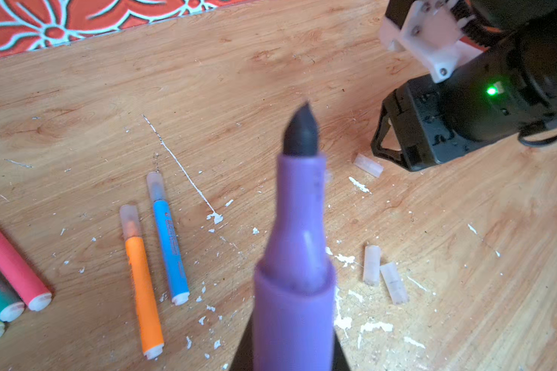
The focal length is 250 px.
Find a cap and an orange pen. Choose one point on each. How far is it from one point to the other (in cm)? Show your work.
Cap: at (128, 211), depth ≈ 26.0 cm
Orange pen: at (150, 328), depth ≈ 21.0 cm
Gap in the image plane ≈ 9.7 cm
Depth gap = 26.0 - 21.0 = 5.0 cm
Total distance = √(gap in the image plane² + depth gap²) = √(9.7² + 5.0²) = 10.9 cm
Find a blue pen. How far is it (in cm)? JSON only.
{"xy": [155, 183], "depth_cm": 27.9}
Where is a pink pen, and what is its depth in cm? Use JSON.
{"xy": [12, 266], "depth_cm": 22.2}
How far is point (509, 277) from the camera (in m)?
0.28
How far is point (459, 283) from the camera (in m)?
0.27
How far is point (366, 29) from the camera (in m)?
0.50
